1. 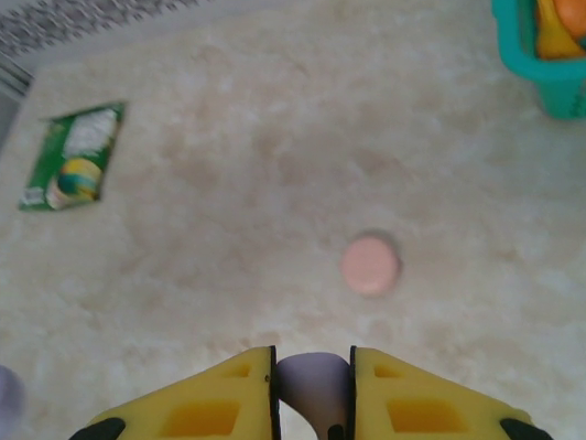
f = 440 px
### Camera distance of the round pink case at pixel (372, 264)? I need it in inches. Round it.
14

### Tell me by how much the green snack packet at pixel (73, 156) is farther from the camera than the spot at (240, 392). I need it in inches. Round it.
19

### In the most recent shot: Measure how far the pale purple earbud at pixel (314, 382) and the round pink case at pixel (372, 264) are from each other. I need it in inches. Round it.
11

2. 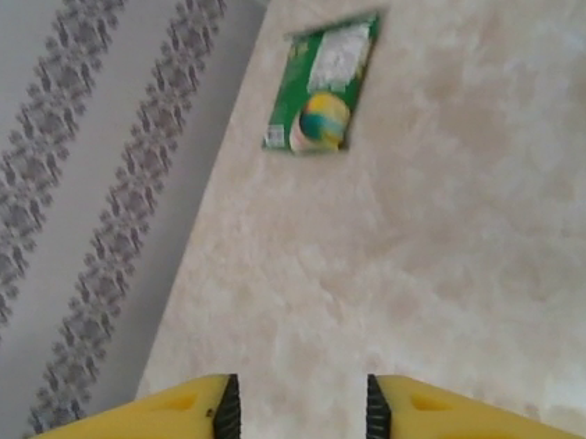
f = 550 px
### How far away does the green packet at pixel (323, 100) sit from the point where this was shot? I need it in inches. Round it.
21

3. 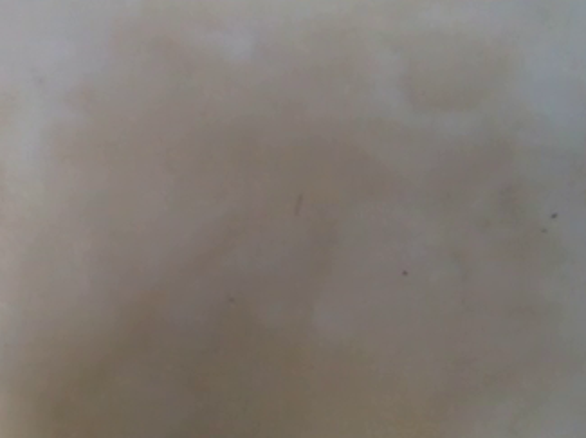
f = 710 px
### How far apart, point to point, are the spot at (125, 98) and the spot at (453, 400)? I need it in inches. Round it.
2

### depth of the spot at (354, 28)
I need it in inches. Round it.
3

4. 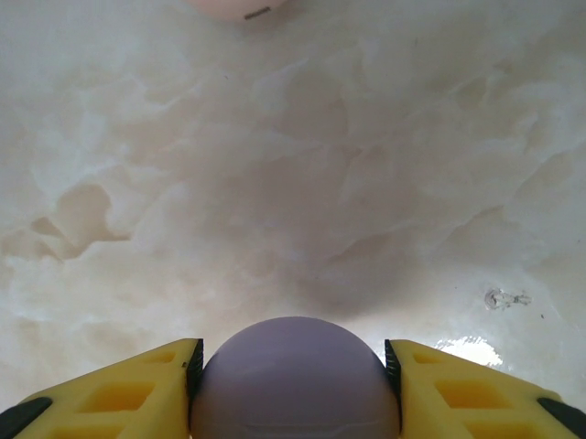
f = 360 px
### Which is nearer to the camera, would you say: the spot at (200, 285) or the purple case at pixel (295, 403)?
purple case at pixel (295, 403)

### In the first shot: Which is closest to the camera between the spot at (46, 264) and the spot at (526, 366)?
spot at (526, 366)

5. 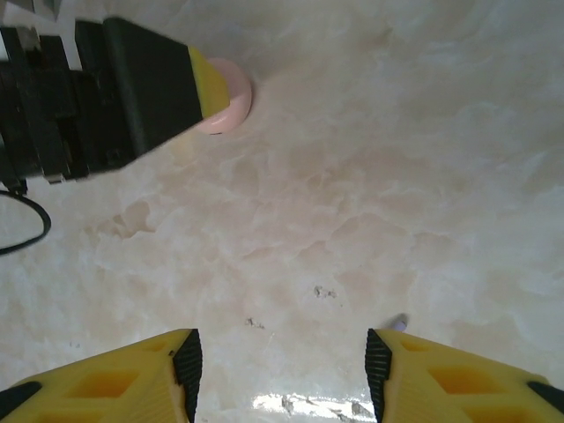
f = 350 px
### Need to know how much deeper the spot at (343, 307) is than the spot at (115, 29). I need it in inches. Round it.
3

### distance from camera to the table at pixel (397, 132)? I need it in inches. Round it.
8

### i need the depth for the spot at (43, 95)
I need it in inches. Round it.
5

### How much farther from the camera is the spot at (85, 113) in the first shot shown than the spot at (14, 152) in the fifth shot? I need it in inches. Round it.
19

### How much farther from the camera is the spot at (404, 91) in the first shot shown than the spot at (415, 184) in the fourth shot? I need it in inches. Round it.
12

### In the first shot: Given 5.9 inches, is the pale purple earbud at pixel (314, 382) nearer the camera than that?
yes

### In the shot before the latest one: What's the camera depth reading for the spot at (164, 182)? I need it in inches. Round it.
5

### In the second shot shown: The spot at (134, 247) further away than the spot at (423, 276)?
yes

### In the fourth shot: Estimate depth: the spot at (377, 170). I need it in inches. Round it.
5

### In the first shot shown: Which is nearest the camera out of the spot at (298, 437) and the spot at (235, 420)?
spot at (235, 420)

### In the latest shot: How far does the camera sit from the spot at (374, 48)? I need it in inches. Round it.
8

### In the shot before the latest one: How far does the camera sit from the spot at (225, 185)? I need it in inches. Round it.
5

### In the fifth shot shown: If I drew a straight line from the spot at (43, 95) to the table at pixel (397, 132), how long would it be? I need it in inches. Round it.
7

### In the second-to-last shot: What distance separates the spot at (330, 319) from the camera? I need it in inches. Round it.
5

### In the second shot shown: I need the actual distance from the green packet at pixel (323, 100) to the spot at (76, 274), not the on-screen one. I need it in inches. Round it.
16

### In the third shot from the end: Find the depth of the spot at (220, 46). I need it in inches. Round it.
3

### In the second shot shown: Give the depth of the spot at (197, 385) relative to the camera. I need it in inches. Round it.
3

